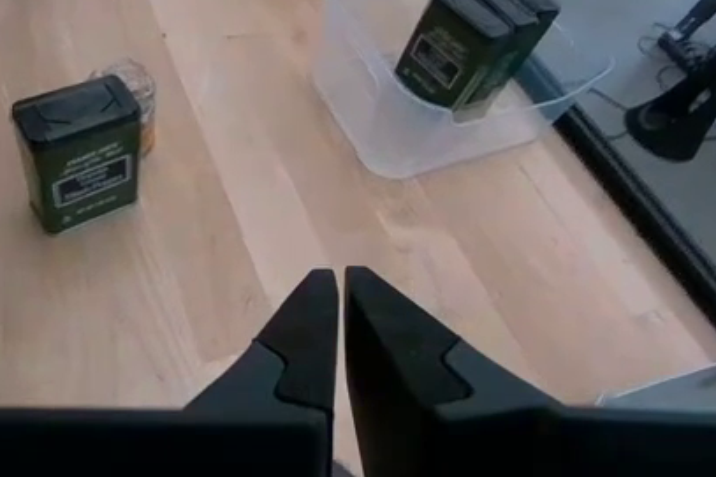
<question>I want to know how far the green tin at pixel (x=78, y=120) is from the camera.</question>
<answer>27.4 centimetres</answer>
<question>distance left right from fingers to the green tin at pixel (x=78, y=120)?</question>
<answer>left: 11.0 centimetres</answer>
